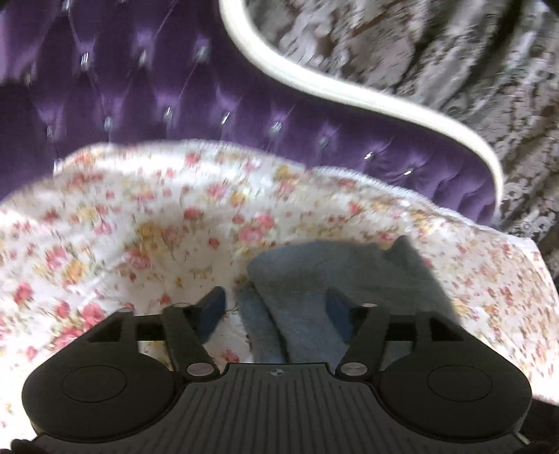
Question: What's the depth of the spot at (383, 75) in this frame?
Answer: 0.402 m

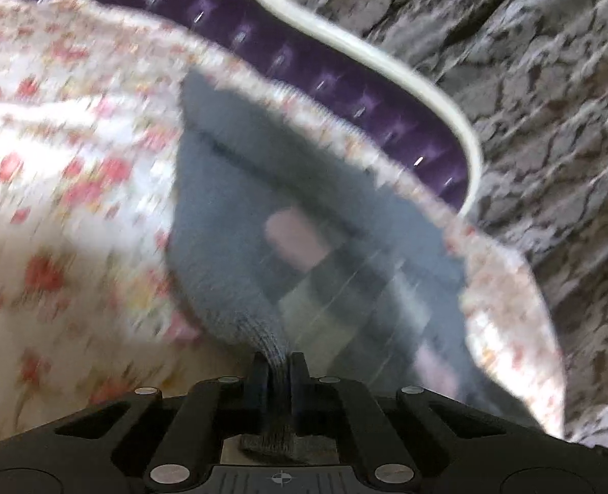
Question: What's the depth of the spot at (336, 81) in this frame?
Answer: 0.710 m

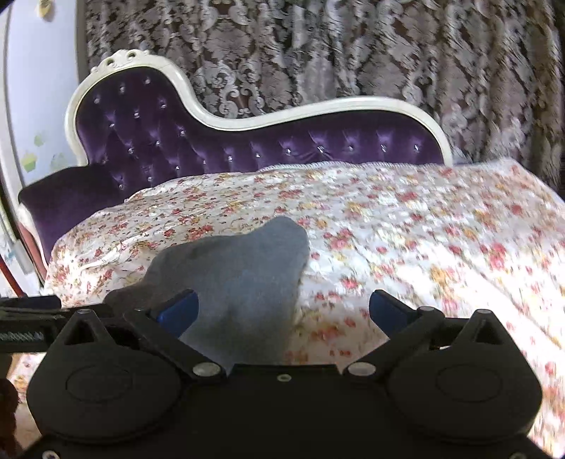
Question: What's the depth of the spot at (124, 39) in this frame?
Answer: 0.670 m

